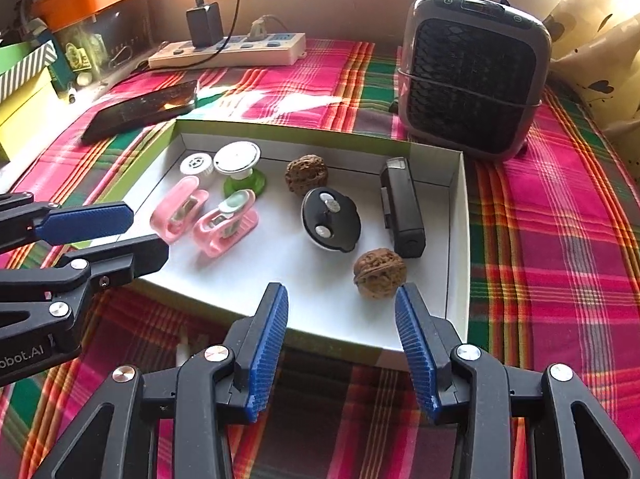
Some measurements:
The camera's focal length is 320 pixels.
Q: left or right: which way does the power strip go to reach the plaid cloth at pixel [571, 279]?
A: Right
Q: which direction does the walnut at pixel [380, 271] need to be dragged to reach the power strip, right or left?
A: Left
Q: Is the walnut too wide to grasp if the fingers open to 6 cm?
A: No
